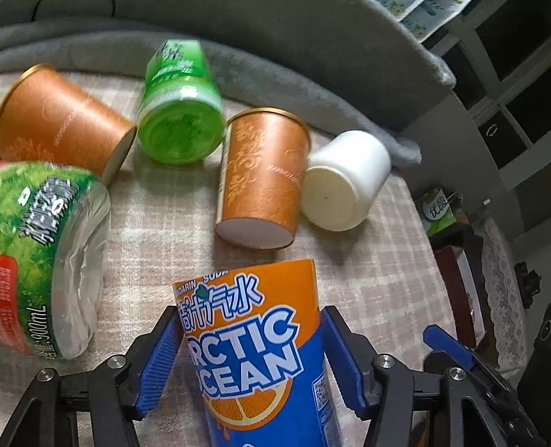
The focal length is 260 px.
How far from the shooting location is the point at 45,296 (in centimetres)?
5.0

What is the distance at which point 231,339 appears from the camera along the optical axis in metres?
0.080

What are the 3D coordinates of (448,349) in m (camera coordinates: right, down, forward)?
(0.152, 0.103, 0.167)

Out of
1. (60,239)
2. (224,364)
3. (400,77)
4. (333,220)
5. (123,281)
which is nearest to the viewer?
(60,239)

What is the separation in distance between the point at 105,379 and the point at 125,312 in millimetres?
74

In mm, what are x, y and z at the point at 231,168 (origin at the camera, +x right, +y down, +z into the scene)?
(-27, -35, 161)

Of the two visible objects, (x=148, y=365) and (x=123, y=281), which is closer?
(x=148, y=365)

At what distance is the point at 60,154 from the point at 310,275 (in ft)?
0.456

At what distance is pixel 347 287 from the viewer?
8.83 inches

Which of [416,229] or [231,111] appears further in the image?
[416,229]

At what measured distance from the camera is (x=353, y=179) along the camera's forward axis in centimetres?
18.9

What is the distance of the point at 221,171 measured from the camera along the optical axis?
0.556ft

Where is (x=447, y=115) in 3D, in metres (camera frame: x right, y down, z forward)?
(0.338, -0.216, 0.396)

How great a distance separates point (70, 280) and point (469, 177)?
0.856 m

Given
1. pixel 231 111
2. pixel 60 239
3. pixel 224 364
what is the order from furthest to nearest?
pixel 231 111 > pixel 224 364 > pixel 60 239

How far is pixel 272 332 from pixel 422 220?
70.8cm

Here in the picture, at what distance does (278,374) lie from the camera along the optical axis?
78mm

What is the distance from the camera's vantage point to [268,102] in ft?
0.923

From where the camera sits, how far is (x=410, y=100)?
36.1cm

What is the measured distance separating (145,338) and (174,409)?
6.4cm

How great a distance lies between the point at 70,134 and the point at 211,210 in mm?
114

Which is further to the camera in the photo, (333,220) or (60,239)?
(333,220)

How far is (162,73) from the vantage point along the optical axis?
6.18 inches
